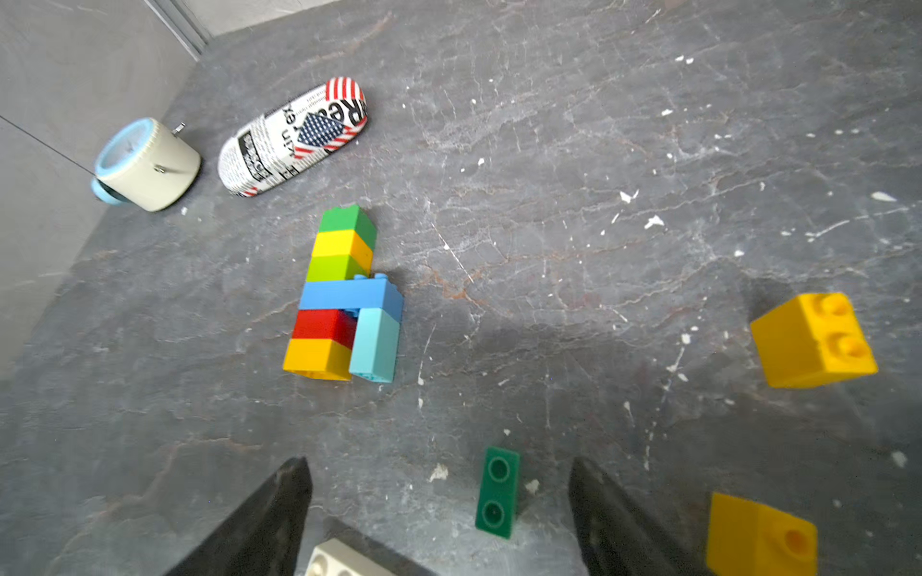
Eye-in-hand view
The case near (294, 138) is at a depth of 295 mm.
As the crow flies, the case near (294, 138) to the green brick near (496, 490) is 306 mm.
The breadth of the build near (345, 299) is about 68 mm.
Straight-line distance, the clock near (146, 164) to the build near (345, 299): 287 mm.
